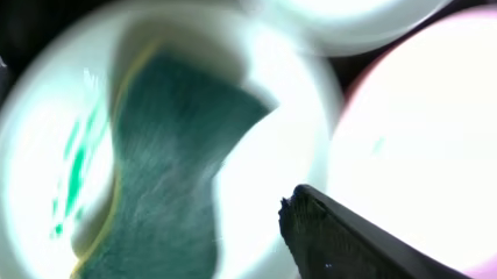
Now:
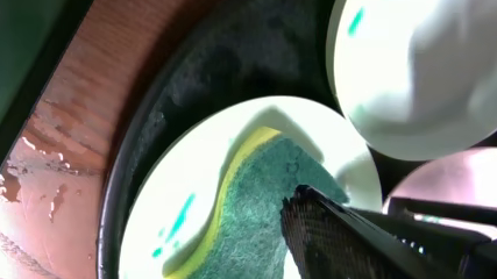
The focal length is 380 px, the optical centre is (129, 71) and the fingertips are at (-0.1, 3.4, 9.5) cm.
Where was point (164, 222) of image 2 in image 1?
[55, 191]
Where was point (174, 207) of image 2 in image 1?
[61, 167]
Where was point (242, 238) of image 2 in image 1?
[145, 191]
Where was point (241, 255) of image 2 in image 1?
[148, 211]
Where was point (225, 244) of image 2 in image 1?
[127, 203]
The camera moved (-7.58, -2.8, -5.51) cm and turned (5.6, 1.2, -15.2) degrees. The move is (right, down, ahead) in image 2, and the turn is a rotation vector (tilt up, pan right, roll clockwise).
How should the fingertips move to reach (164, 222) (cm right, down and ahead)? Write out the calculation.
Same point in image 1: (55, 191)
Lens distortion: small
With the camera's turn undone = (55, 191) rotated by (-5.6, -1.2, 15.2) degrees = (9, 208)
Disparity in x = 9 - 164 = -155 px
Pixels from centre = 9 - 129 = -120 px
Depth = (focal length * move right - pixels from centre * move ahead) / disparity = (380 * (-7.58) - (-120) * (-5.51)) / (-155) = (-2880.4 - 661.2) / (-155) = -3541.6 / (-155) = 22.8 cm
Right of the camera = (x - centre x) * depth / focal length = (164 - 129) * 22.8 / 380 = 2.1 cm
Down from the camera = (y - centre y) * depth / focal length = (222 - 71) * 22.8 / 380 = 9.1 cm
From the fingertips = (right, down, depth) - fingertips = (2.1, 9.1, 22.8) - (-0.1, 3.4, 9.5) = (2.2, 5.7, 13.3) cm
Would the fingertips close on that exact spot? no
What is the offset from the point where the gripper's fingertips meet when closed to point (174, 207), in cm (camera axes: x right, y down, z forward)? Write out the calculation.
Same point in image 1: (61, 167)
Lens distortion: small
With the camera's turn undone = (61, 167) rotated by (-5.6, -1.2, 15.2) degrees = (22, 184)
Disparity in x = 22 - 174 = -152 px
Pixels from centre = 22 - 129 = -107 px
Depth = (focal length * move right - pixels from centre * move ahead) / disparity = (380 * (-7.58) - (-107) * (-5.51)) / (-152) = (-2880.4 - 589.57) / (-152) = -3469.97 / (-152) = 22.8 cm
Right of the camera = (x - centre x) * depth / focal length = (174 - 129) * 22.8 / 380 = 2.7 cm
Down from the camera = (y - centre y) * depth / focal length = (207 - 71) * 22.8 / 380 = 8.2 cm
From the fingertips = (right, down, depth) - fingertips = (2.7, 8.2, 22.8) - (-0.1, 3.4, 9.5) = (2.8, 4.8, 13.3) cm
Would the fingertips close on that exact spot? no
